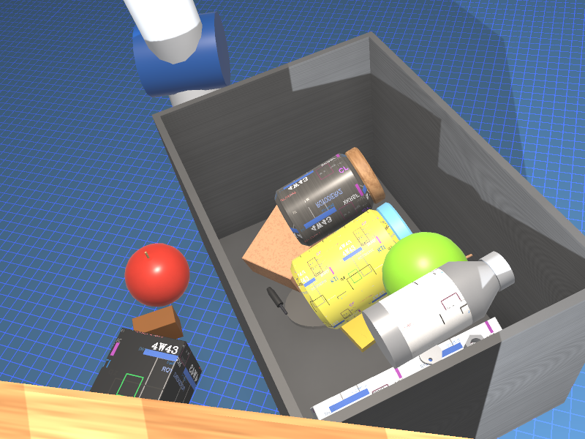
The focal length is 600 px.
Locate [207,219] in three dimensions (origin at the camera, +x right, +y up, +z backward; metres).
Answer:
(-0.074, 0.000, -0.521)

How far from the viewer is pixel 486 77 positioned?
0.932 metres

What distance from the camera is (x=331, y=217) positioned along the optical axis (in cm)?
64.4

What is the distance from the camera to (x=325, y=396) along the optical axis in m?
0.631

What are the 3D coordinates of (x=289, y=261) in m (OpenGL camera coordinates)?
(-0.003, -0.049, -0.692)

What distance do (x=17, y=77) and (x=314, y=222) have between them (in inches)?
29.72

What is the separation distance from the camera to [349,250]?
590mm

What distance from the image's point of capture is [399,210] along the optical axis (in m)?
0.780

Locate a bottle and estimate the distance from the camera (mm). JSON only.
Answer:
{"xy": [436, 306], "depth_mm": 455}

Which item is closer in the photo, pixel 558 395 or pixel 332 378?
pixel 558 395

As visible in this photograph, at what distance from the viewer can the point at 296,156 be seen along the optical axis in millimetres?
744

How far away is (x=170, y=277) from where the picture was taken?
69.2 cm

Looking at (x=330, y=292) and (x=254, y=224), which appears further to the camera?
(x=254, y=224)

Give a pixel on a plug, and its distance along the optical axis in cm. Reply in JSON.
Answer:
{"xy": [276, 299], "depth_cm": 68.8}

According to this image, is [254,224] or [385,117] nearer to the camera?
[385,117]

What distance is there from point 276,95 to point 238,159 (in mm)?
91

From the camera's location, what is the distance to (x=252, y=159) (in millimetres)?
717

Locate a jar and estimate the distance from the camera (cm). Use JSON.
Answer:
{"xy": [329, 196], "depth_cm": 63.7}

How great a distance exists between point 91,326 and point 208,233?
0.998ft

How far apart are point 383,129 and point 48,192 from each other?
20.02 inches
